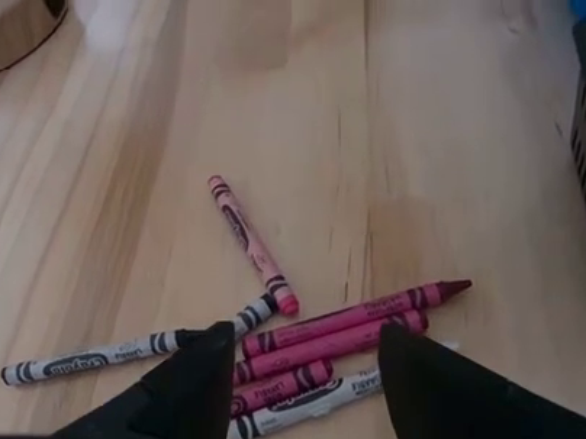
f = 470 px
(1) Which side of the pinkish-red crayon at column 428, row 296 is the midpoint between the pink crayon at column 254, row 247 and the pinkish-red crayon at column 428, row 296, right or left?
Solution: left
(2) When adding a border on one side to centre the pinkish-red crayon at column 428, row 296, which side is left without a border, right or left?
Solution: left
(3) Is the pink crayon at column 254, row 247's center x pixel coordinate greater than the silvery-grey crayon at column 25, row 371's?
Solution: yes
